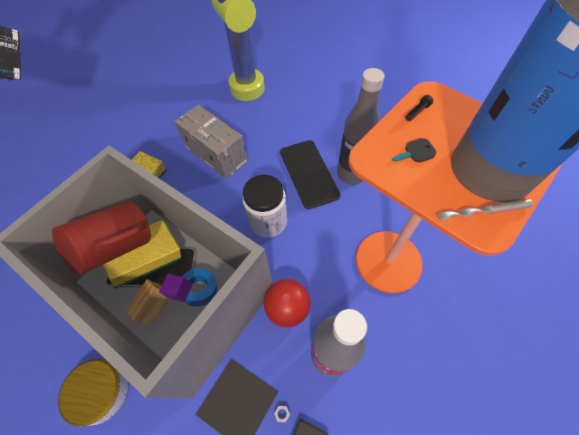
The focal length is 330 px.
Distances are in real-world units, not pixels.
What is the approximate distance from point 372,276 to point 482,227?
289mm

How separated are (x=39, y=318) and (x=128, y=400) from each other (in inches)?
8.40

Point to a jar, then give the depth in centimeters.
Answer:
(265, 205), 51.6 centimeters

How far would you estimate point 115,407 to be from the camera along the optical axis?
465 millimetres

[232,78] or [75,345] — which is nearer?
[75,345]

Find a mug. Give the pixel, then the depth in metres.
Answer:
(90, 235), 0.449 metres

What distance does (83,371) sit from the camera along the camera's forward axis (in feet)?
1.561

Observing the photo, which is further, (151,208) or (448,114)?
(151,208)

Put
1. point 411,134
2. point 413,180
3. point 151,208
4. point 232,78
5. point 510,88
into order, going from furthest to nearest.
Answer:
point 232,78
point 151,208
point 411,134
point 413,180
point 510,88

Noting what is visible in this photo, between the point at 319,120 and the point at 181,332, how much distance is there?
51.5cm

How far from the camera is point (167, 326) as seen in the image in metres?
0.534

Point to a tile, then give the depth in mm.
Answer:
(237,401), 480 mm

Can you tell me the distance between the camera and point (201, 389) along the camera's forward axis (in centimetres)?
49.1

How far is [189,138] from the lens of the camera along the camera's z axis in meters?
0.655

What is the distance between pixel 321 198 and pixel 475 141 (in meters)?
0.375

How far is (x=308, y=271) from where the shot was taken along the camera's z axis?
0.575 m

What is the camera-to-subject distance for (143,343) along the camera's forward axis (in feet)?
1.698

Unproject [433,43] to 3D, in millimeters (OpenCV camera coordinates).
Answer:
(378, -456, 867)

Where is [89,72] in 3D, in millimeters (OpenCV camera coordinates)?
(-516, -374, 852)

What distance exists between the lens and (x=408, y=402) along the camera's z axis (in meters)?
0.475

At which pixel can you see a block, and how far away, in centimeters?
(147, 304), 50.6 centimeters
